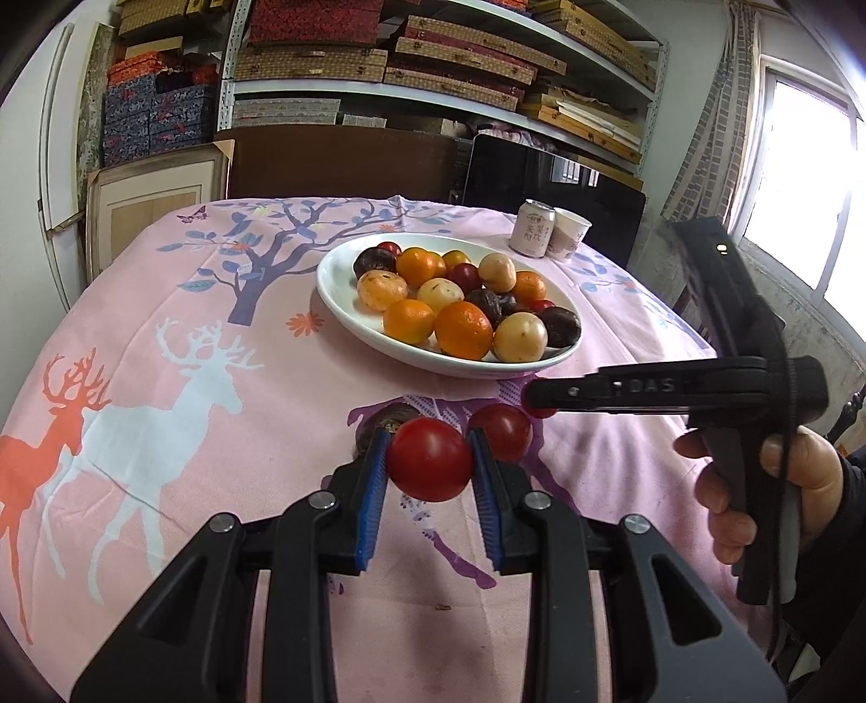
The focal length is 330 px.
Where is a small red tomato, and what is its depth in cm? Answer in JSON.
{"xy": [428, 459], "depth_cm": 10.4}
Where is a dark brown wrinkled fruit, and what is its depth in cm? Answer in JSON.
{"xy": [482, 298], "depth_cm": 26.4}
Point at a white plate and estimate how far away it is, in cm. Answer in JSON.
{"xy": [356, 323], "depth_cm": 22.1}
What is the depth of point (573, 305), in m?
0.32
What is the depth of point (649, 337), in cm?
37.1
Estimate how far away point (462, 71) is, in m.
0.90
